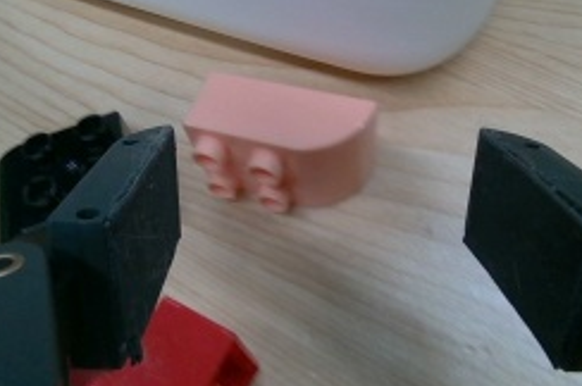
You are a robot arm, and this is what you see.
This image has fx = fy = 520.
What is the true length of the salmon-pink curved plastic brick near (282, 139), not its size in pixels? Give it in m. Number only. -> 0.052
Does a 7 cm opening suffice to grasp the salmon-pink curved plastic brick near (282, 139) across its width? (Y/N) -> Y
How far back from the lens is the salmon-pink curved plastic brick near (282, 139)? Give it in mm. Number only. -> 130
